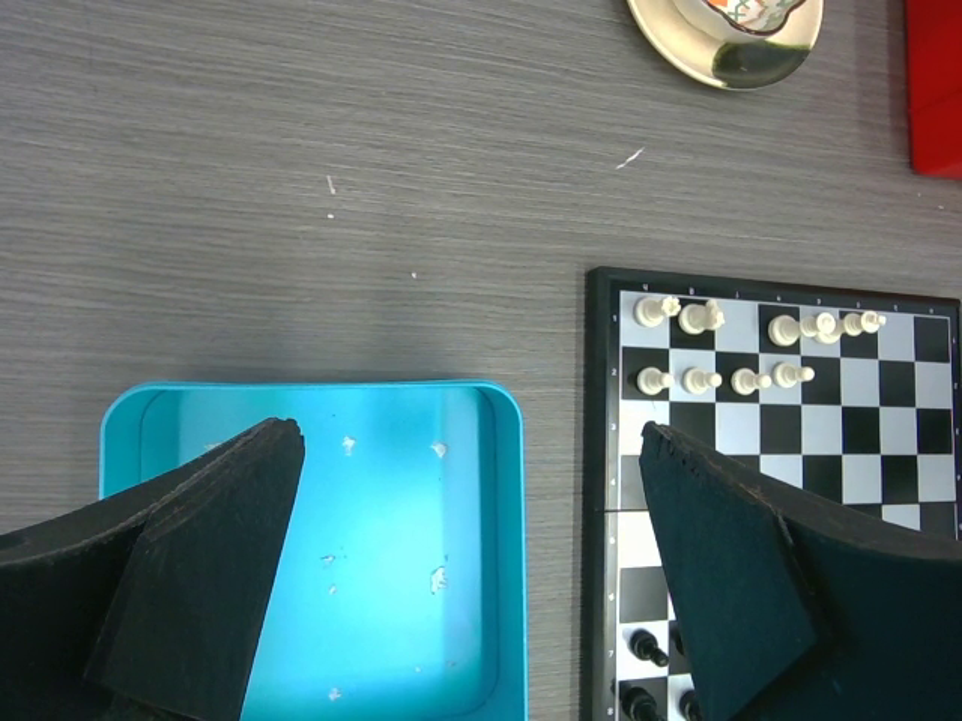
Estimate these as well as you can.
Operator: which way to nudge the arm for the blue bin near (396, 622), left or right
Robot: Left
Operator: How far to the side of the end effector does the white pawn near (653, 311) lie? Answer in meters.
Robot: Right by 0.104 meters
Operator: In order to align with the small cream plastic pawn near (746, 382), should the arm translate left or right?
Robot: Right
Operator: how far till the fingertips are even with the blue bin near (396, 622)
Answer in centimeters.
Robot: About 1.5 centimeters
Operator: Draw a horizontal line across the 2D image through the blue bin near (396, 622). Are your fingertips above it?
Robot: Yes
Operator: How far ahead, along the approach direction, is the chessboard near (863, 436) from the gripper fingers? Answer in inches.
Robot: About 4.9 inches
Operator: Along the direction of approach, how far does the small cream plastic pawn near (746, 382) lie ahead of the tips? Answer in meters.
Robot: About 0.137 meters
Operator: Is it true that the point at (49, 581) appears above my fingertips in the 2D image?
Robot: No
